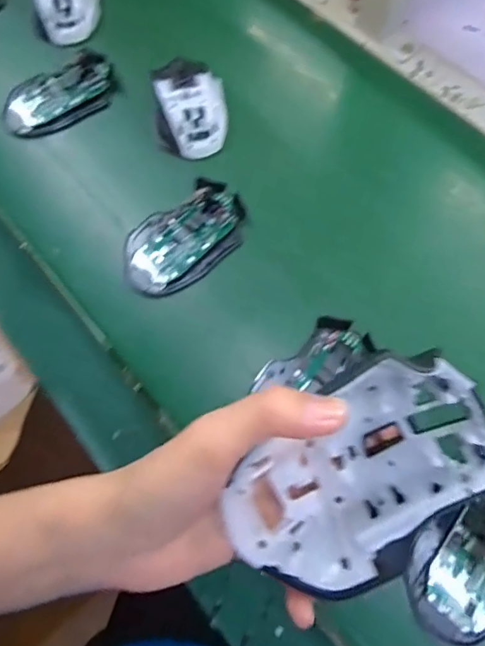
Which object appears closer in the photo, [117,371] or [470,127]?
[117,371]

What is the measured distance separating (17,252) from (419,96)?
1.377ft

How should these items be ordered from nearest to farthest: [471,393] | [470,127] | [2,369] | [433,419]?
[471,393] < [433,419] < [470,127] < [2,369]

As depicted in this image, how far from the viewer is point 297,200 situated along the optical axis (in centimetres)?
55.8

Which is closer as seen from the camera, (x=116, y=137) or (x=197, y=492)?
(x=197, y=492)

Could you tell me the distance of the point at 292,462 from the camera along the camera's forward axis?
0.221 metres

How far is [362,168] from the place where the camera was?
1.690 feet

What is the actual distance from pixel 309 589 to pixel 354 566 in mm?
20

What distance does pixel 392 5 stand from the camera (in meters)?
0.422

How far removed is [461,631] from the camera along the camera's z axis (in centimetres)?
31.9

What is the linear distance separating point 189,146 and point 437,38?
1.046 ft

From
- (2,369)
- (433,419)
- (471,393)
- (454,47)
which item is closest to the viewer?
(471,393)

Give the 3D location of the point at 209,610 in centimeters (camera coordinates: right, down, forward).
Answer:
(-1.9, 18.1, 33.7)

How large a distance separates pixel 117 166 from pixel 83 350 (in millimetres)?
206

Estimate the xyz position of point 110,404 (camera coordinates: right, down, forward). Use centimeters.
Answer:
(-9.9, 5.8, 38.3)

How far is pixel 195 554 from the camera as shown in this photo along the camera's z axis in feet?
0.741

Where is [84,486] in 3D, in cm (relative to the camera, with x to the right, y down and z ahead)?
(-6.7, 6.8, 22.3)

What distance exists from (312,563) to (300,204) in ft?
1.410

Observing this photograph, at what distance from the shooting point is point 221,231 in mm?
408

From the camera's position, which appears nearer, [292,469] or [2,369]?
[292,469]

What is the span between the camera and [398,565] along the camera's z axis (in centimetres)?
19.9

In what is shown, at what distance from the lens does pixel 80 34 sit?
48.6 centimetres

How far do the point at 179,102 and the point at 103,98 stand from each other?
0.097 metres
